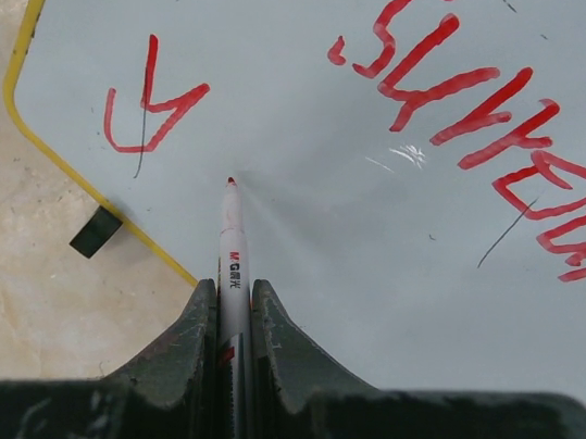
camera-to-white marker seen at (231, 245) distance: 151 millimeters
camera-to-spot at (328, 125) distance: 165 millimeters
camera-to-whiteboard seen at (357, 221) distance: 184 millimeters
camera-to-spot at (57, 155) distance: 221 millimeters
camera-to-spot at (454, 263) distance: 180 millimeters
